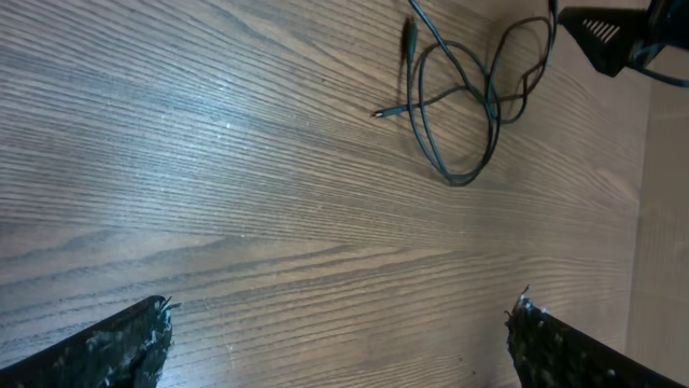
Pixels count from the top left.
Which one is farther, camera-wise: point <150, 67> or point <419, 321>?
point <419, 321>
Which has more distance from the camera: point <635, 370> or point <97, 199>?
point <97, 199>
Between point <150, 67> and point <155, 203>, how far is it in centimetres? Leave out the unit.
9
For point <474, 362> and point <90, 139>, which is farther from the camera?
point <474, 362>
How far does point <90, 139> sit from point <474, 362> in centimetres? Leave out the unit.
46
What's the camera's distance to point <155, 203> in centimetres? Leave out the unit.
23
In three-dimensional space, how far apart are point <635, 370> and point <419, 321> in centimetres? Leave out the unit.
33
